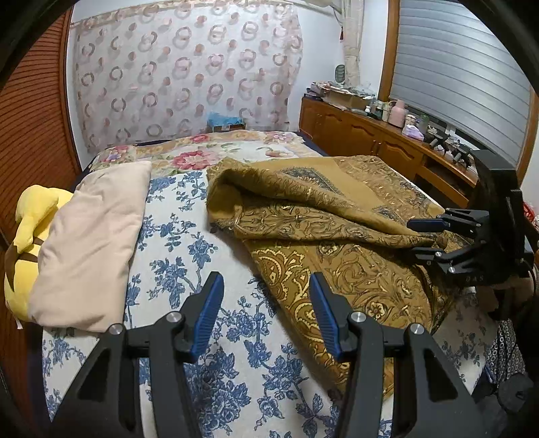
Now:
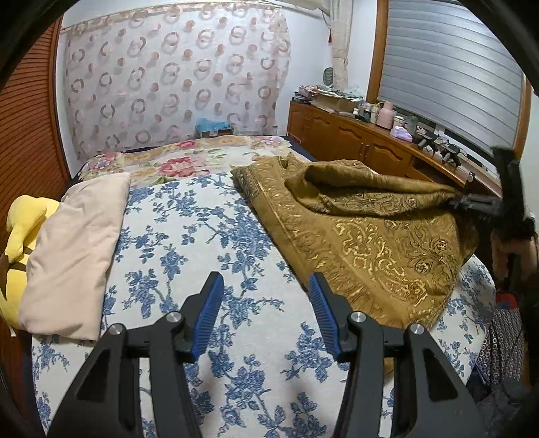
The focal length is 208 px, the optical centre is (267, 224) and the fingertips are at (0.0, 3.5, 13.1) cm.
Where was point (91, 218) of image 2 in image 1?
[111, 206]
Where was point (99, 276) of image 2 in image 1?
[122, 265]
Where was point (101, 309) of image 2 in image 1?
[124, 299]
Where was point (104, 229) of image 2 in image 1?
[125, 217]
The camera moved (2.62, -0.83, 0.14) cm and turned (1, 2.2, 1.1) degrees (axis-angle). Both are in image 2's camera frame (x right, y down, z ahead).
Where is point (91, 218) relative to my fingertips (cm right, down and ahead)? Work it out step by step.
Same point in image 1: (111, 206)
Lens distortion: too large to triangulate
Depth by eye: about 19.8 cm
Right of the camera: about -23.0 cm
Down from the camera: about -0.8 cm
Offset = (right, down, depth) - fingertips = (-23.0, -0.8, 19.8) - (0.0, 3.5, 13.1) = (-23.0, -4.3, 6.7) cm
Would the fingertips close on that exact spot? no
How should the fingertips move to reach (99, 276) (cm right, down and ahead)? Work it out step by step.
Same point in image 1: (122, 265)
Lens distortion: too large to triangulate
Depth by eye: about 15.8 cm
Right of the camera: about -17.4 cm
Down from the camera: about 5.4 cm
Offset = (right, down, depth) - fingertips = (-17.4, 5.4, 15.8) - (0.0, 3.5, 13.1) = (-17.4, 1.9, 2.7) cm
Would the fingertips close on that exact spot? no
